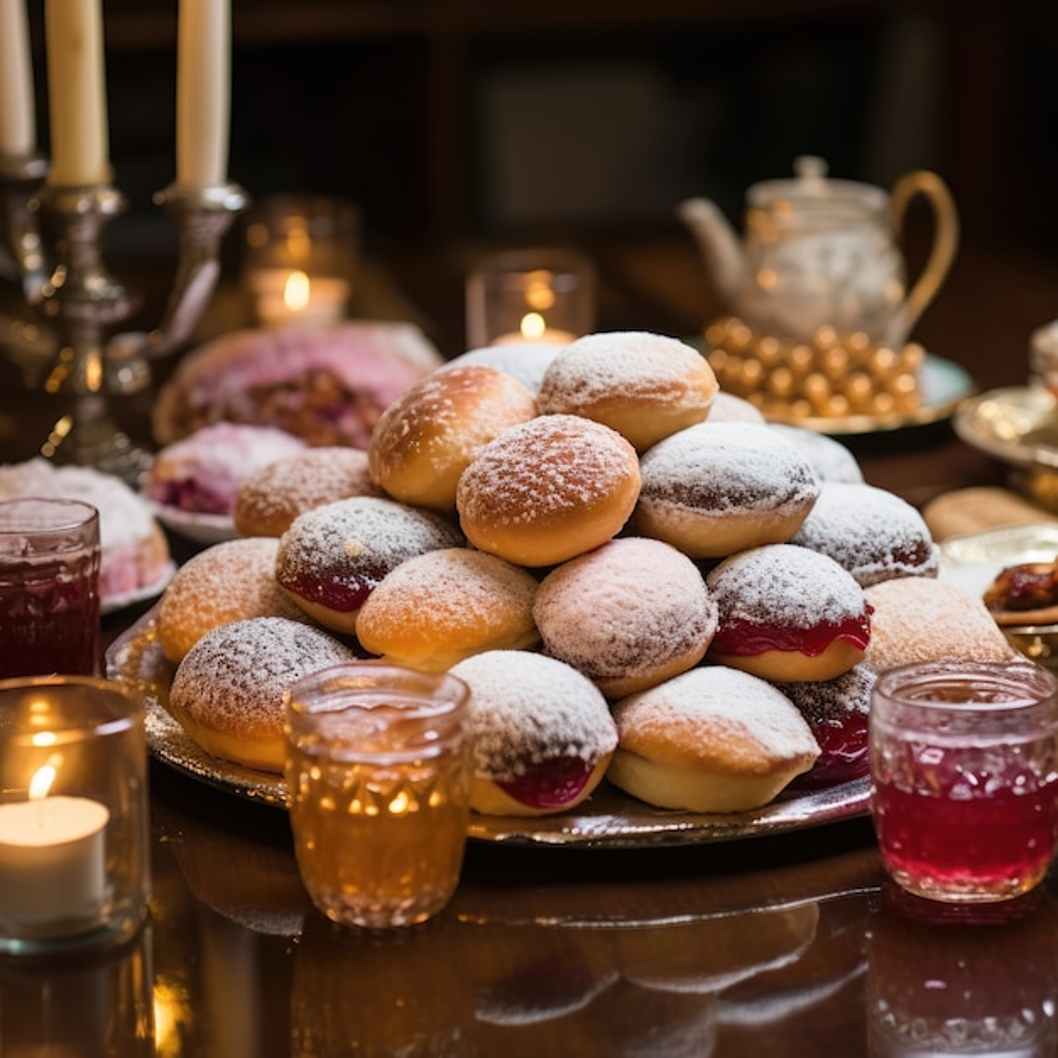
Operator: Can u tell how long the teapot lid is
1. 0.3 ft
2. 0.6 ft
3. 0.2 ft
Robot: 1.
Operator: how wide is the jelly-filled donut at pixel (710, 742), more than 0.1 ft?
1. No
2. Yes
Robot: 2.
